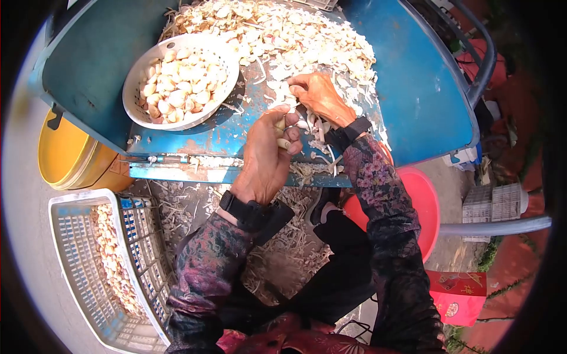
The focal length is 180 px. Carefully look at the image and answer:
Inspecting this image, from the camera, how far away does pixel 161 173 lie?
285 millimetres

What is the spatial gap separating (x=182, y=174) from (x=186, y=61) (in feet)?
0.73

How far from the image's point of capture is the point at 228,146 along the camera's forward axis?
1.017ft

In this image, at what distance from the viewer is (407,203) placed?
227 millimetres

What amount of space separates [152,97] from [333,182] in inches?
15.61

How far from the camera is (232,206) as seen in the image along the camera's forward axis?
197 millimetres

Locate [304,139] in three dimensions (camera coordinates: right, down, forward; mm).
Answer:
(51, -63, 355)

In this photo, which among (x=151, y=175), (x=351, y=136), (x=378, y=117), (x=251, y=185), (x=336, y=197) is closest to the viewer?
(x=251, y=185)

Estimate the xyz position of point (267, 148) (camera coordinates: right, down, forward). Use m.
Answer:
(-0.013, -0.026, 0.208)

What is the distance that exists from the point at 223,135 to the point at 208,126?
0.114 feet

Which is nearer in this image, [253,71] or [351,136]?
[351,136]

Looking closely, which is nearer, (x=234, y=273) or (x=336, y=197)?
(x=234, y=273)

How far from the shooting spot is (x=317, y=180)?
1.200 ft

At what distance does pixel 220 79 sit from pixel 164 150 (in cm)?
16.6

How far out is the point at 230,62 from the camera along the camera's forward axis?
0.969 ft

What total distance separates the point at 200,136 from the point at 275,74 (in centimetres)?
21.8

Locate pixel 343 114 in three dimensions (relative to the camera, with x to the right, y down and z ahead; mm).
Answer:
(100, -89, 262)

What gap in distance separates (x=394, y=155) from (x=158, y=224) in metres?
0.78

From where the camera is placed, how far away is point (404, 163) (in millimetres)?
391

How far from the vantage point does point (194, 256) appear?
19.4 centimetres

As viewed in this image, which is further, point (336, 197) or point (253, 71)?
point (336, 197)

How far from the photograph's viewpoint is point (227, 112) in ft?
1.07

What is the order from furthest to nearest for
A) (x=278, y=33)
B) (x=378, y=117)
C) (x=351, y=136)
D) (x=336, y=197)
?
(x=336, y=197)
(x=378, y=117)
(x=278, y=33)
(x=351, y=136)
